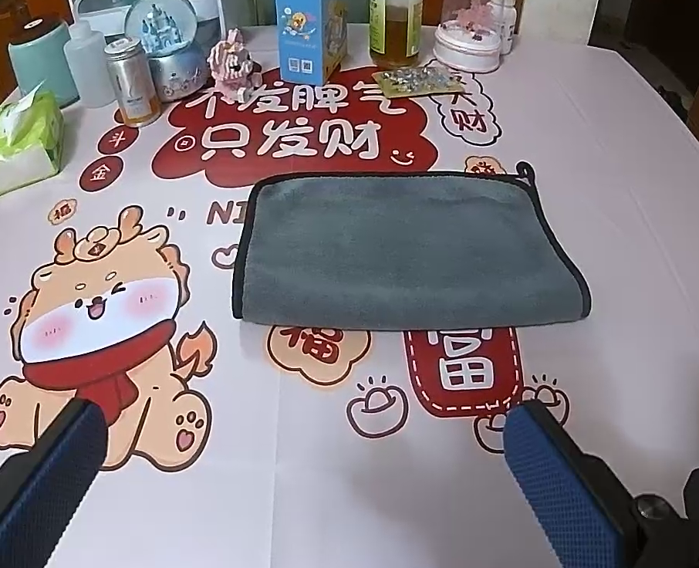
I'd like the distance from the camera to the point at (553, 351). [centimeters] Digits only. 37.2
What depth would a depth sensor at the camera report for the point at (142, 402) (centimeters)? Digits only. 33.5
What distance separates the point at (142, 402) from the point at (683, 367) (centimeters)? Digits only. 47.3
